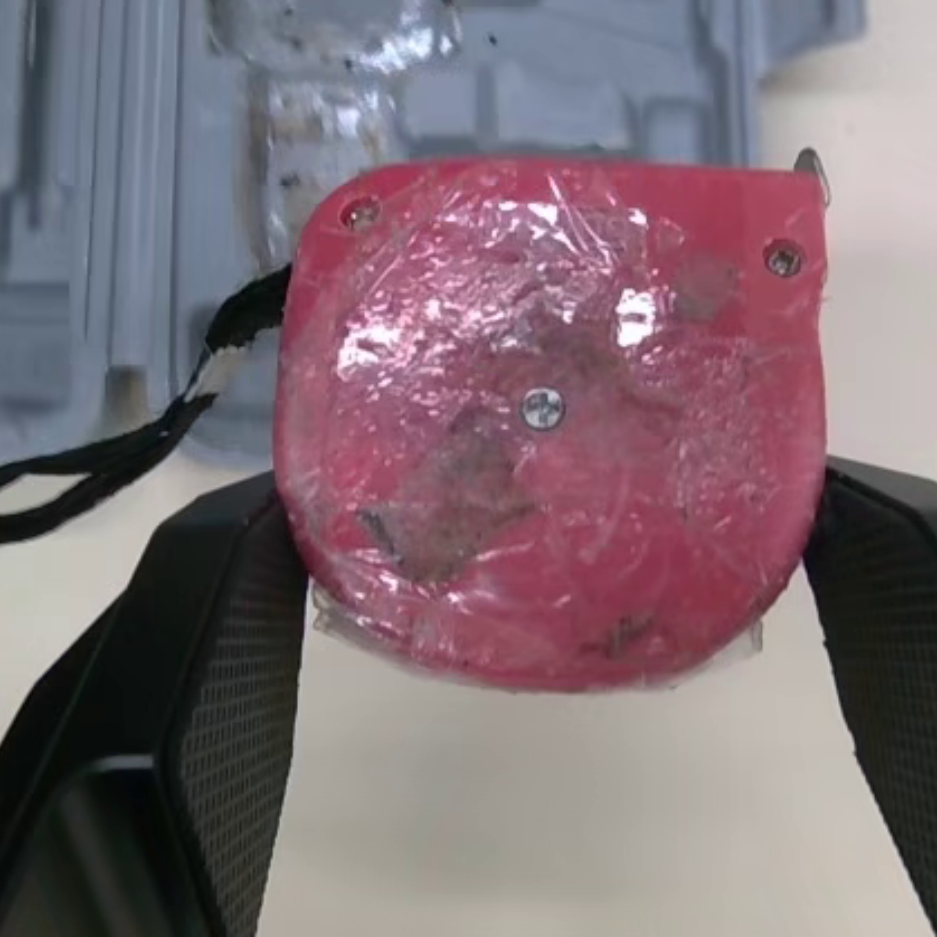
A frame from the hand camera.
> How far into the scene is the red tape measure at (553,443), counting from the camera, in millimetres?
90 mm.
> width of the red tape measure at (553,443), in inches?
2.3 in.
